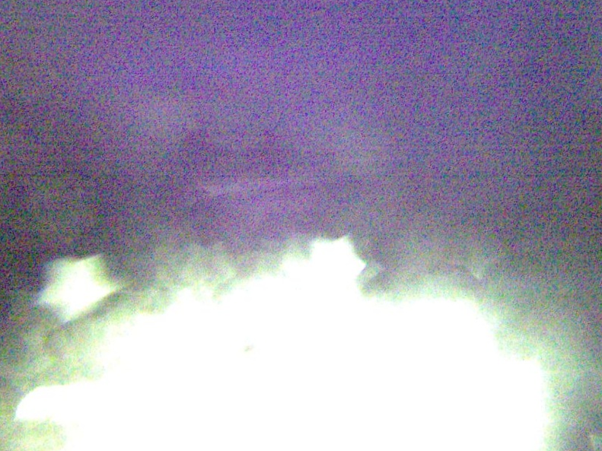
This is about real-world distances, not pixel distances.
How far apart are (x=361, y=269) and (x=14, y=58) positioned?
19.0 feet

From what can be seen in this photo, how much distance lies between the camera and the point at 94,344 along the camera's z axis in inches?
364

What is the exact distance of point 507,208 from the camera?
572 inches

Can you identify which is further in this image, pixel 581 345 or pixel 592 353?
pixel 581 345

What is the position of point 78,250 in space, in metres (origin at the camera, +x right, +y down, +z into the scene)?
(-2.71, 0.30, 9.09)

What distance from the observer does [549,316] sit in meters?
6.16

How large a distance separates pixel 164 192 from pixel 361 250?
10.5ft

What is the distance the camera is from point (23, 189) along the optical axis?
896 cm

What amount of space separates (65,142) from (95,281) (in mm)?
1742

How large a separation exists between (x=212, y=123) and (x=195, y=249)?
2.28m

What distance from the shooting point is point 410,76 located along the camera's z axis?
11.2 meters

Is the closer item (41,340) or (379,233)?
(41,340)

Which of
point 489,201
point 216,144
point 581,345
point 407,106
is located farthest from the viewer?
point 489,201

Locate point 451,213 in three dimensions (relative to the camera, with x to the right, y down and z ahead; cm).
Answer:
(247, -19, 1234)

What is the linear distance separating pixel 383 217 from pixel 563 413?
881cm

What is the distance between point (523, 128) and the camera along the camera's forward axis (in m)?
15.7

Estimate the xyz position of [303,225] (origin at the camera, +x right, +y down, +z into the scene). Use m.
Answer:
(0.04, 0.01, 11.39)

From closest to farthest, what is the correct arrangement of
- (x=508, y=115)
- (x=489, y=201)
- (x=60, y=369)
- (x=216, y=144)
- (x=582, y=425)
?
(x=582, y=425), (x=60, y=369), (x=216, y=144), (x=489, y=201), (x=508, y=115)

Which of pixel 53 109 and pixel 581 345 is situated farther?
pixel 53 109

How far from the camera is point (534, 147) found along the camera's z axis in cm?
1585

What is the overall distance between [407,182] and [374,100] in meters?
2.07

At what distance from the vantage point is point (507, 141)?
15795 millimetres

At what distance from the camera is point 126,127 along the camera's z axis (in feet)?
35.4
